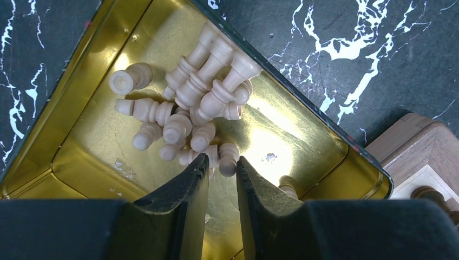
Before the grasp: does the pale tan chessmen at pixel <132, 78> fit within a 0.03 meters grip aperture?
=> Yes.
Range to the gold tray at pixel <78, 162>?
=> About 17.9 centimeters.
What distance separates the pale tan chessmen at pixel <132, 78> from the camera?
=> About 12.7 centimeters.
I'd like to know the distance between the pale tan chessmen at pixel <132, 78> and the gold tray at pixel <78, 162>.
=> About 9.6 centimeters.
